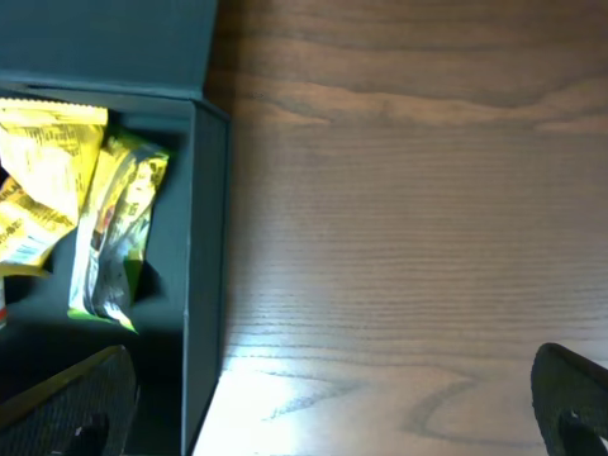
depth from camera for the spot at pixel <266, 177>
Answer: approx. 268 mm
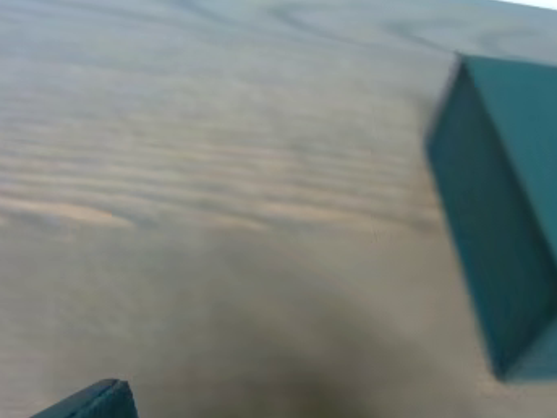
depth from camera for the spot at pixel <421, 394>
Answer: approx. 250 mm
